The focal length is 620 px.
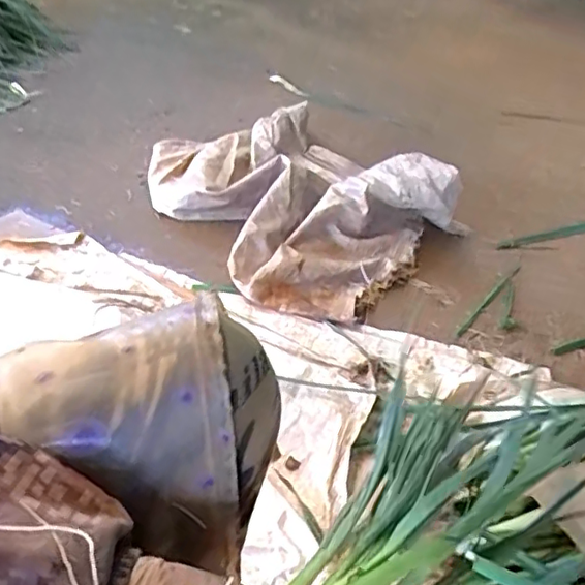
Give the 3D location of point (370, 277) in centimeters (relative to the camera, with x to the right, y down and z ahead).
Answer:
(13.0, -2.5, 103.0)

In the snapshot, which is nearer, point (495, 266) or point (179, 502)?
point (179, 502)

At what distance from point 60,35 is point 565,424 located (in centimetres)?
162.5

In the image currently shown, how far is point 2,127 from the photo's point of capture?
141.6 centimetres

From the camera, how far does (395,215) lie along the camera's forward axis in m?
1.116

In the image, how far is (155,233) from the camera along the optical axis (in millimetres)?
1162

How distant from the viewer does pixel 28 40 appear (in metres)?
1.654

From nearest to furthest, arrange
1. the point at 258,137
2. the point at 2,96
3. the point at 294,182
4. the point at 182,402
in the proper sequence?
1. the point at 182,402
2. the point at 294,182
3. the point at 258,137
4. the point at 2,96

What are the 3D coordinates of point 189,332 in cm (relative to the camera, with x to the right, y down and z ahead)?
(-5.9, 2.3, 35.6)

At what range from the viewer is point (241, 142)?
1326 mm

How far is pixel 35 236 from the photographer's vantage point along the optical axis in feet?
3.672

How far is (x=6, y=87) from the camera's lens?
5.043ft

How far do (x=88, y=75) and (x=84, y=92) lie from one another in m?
0.118

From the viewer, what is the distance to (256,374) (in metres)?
0.360

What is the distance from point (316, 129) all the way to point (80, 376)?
3.482 feet

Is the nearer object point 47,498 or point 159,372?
point 47,498

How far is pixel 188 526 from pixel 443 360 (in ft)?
2.093

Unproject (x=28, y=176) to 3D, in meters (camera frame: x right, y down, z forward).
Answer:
(-0.543, -0.239, 1.274)

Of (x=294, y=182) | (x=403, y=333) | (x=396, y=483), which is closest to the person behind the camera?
(x=396, y=483)

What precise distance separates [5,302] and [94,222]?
0.264m

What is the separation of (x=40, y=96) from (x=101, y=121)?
0.184m

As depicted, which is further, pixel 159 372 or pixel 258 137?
pixel 258 137

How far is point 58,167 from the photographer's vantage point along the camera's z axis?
131.9 cm
